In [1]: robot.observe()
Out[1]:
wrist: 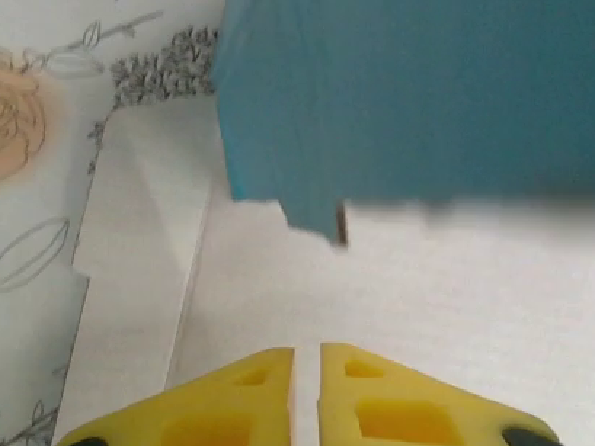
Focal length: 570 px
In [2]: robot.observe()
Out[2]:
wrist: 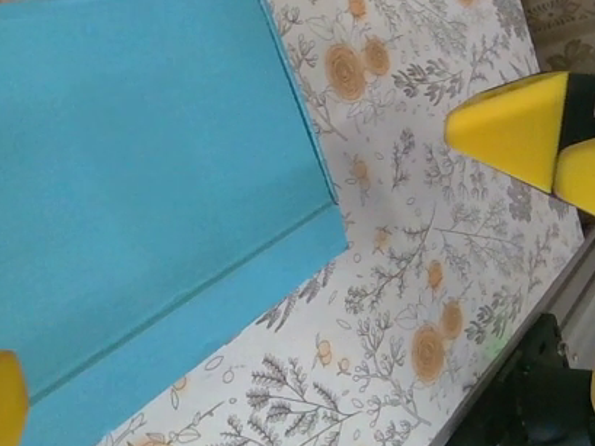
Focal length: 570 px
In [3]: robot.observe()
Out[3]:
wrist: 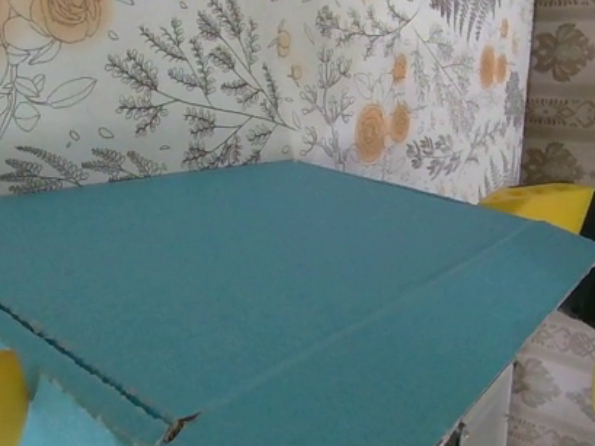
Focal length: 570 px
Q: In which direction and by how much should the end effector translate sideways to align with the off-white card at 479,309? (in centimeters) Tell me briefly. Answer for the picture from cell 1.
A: 4.5 cm to the right, more or less.
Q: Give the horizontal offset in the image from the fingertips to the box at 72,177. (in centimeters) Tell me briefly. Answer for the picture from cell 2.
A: Probably 8.3 cm to the left.
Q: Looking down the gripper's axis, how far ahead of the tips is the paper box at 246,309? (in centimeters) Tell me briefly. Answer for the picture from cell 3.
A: Approx. 3.0 cm.
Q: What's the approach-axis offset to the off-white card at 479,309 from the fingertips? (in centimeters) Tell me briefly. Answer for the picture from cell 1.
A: 4.3 cm forward.
